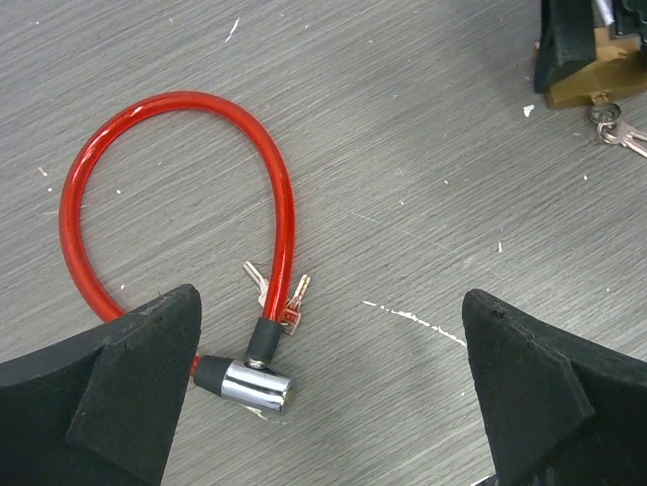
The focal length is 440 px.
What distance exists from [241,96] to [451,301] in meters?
0.22

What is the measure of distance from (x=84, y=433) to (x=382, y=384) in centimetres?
21.4

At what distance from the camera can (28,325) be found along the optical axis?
0.31 m

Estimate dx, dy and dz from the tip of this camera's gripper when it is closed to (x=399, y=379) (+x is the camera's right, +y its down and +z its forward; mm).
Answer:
(46, 66, 122)

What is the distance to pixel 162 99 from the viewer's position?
0.34 meters

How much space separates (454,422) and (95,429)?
0.23 m

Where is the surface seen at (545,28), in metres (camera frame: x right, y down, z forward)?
(0.142, -0.137, 0.274)

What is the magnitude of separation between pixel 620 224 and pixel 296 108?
0.24 metres

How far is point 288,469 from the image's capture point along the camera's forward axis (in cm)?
26.5

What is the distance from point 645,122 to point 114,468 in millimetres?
366

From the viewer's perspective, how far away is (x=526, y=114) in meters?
0.31

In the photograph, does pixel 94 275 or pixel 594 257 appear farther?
pixel 94 275

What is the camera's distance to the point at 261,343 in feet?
0.88

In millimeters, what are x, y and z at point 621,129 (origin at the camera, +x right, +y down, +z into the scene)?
(210, -80, 299)

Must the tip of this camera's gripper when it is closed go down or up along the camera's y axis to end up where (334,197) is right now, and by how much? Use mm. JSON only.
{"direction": "up", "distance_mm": 50}

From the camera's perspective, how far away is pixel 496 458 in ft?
0.38

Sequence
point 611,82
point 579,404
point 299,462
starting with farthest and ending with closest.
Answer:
point 611,82 > point 299,462 > point 579,404

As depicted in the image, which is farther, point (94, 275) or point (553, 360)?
point (94, 275)

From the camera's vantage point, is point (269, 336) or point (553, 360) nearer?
point (553, 360)

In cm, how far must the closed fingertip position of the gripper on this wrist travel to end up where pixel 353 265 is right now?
14.6

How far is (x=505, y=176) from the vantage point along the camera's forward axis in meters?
0.30

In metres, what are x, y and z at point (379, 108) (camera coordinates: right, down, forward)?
(0.042, -0.099, 0.324)

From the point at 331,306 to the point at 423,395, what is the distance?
3.15 inches

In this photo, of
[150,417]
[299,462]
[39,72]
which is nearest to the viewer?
[150,417]

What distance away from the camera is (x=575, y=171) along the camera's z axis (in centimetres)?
29.4

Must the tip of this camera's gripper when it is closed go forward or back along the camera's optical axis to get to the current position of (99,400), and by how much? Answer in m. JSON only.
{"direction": "back", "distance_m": 0.063}

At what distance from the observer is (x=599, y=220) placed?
0.930 ft
